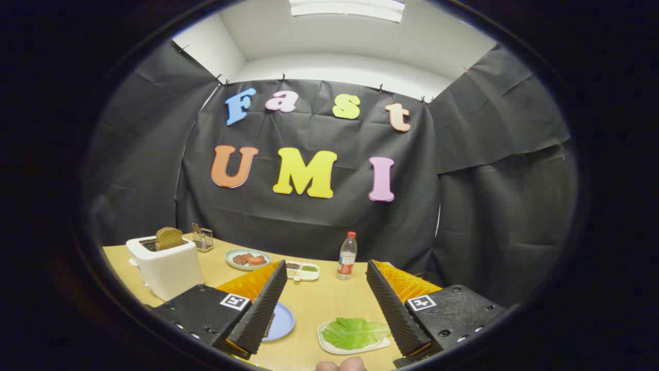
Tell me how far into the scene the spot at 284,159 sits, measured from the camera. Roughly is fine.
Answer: 96 centimetres
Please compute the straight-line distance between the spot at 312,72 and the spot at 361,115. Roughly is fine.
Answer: 67 centimetres
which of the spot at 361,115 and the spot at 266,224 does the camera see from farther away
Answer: the spot at 361,115
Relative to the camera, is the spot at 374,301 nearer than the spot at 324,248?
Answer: yes
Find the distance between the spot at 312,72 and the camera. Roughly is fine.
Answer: 106 centimetres
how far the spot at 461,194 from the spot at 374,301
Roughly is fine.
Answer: 81 centimetres
